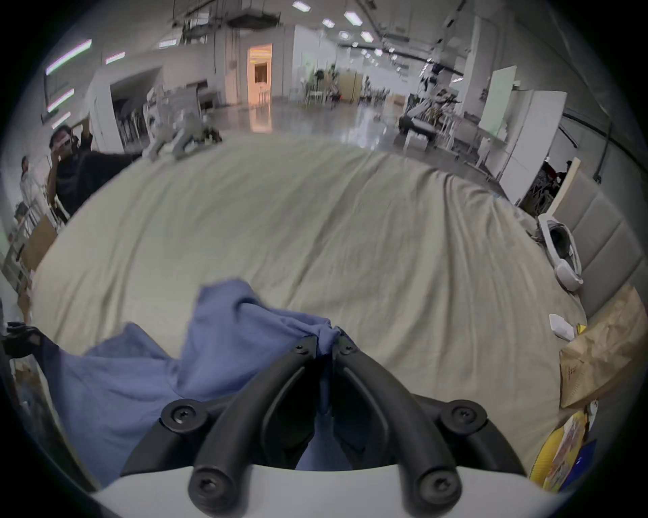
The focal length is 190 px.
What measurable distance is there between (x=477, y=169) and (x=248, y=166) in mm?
3682

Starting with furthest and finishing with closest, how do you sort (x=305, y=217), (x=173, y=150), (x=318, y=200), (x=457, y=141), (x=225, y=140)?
(x=457, y=141) → (x=225, y=140) → (x=173, y=150) → (x=318, y=200) → (x=305, y=217)

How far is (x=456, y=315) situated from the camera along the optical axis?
0.692 feet

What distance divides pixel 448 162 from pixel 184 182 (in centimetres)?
316.7

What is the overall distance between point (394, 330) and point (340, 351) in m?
0.137

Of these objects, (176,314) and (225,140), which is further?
(225,140)

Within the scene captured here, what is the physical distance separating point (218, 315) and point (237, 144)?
62.1 centimetres

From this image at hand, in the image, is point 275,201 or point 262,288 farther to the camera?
point 275,201

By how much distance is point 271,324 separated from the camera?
0.153 m

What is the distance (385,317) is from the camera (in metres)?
0.209

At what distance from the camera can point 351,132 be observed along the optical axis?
2.693 m

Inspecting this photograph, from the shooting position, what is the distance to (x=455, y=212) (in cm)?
36.9

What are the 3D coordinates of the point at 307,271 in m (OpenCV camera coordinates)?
(-0.020, 0.015, 0.241)

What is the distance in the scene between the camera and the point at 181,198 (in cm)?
33.2

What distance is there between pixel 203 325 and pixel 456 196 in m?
0.595

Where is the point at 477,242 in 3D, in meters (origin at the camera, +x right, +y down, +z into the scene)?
(0.311, -0.034, 0.309)

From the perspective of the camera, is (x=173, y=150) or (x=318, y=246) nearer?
(x=318, y=246)

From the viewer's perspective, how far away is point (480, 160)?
7.440ft

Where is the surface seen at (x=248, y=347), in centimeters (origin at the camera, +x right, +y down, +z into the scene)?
(-6.4, 7.5, 14.5)

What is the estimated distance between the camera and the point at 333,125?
2949 mm

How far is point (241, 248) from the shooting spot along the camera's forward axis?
25.5cm

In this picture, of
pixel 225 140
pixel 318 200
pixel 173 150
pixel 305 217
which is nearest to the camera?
pixel 305 217

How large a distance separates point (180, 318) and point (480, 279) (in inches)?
17.40
